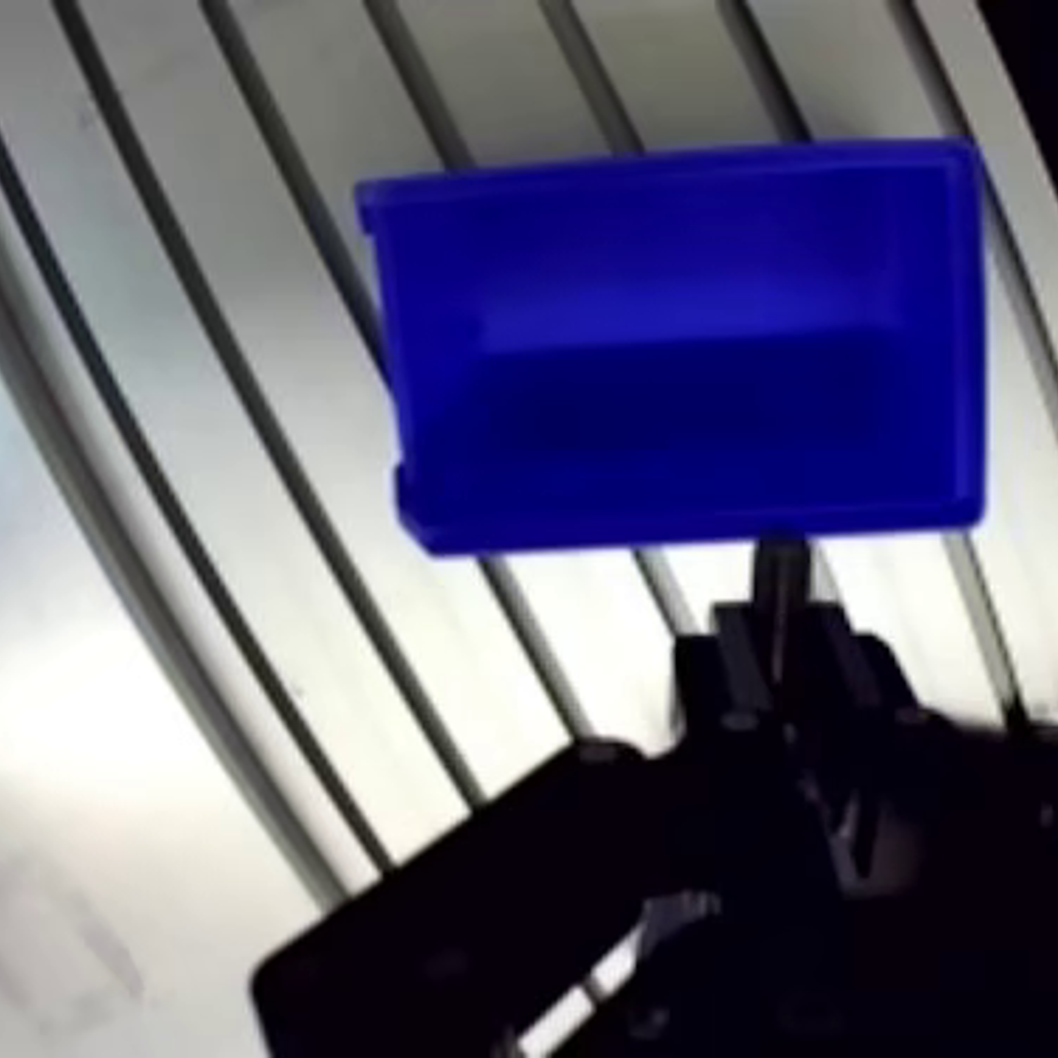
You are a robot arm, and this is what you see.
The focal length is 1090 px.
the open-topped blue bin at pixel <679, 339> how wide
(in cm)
10.3
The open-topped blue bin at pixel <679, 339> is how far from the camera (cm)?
33.9
